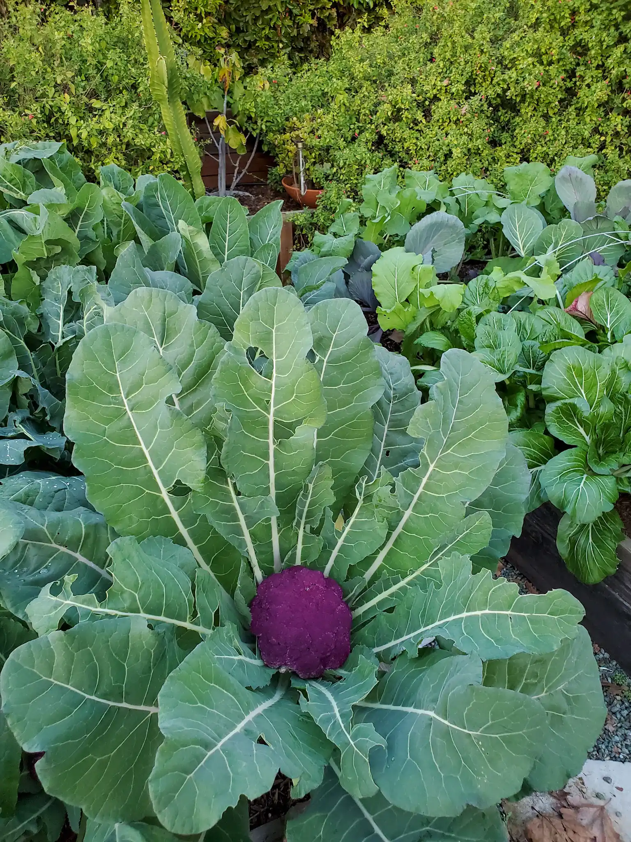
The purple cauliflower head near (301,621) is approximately 15 cm in width.
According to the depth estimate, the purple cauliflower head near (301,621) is 98 cm from the camera.
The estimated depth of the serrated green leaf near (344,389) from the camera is 107 cm.
